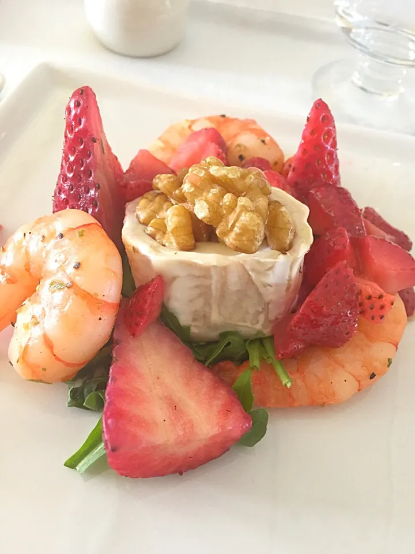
I'd like the distance from the camera to the round goat cheese. Report lengths in mm.

242mm.

Estimate the distance that separates the spot at pixel (42,351) and the round goat cheese seen at (222,277). Report lengths in mm.

54mm.

Which one is farther, camera-wise: the halved strawberry seen at (165,406) or the spot at pixel (29,203)?

The spot at pixel (29,203).

How far into the scene is the cooked prawn seen at (329,366), counting from the camera? Report lengths in mm.

249mm.

